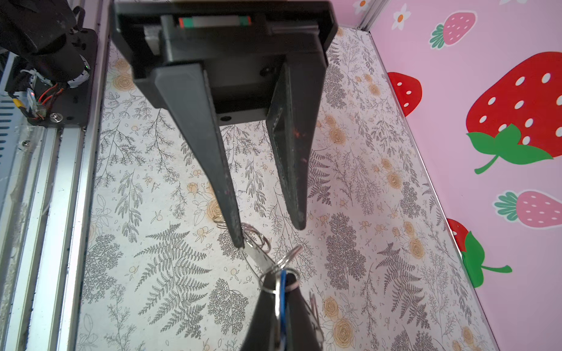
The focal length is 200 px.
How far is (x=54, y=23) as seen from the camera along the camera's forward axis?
26.9cm

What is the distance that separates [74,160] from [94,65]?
18.1cm

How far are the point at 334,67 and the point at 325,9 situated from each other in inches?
21.10

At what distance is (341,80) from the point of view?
0.563 meters

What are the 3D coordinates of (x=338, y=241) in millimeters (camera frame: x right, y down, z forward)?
(113, 121, 405)

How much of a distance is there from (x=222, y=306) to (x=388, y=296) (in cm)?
30.9

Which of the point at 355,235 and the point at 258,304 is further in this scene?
the point at 355,235

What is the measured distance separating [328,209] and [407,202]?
216 mm

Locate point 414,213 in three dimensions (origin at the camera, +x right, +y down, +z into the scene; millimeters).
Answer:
(316, 83, 484)

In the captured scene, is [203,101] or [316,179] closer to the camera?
[203,101]

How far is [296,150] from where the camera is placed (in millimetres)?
98

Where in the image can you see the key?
[257,256]

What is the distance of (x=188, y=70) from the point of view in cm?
8.0

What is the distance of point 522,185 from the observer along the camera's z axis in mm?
403

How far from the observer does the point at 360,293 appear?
384 mm

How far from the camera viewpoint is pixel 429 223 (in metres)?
0.487

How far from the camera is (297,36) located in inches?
3.72

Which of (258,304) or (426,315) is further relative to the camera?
(426,315)
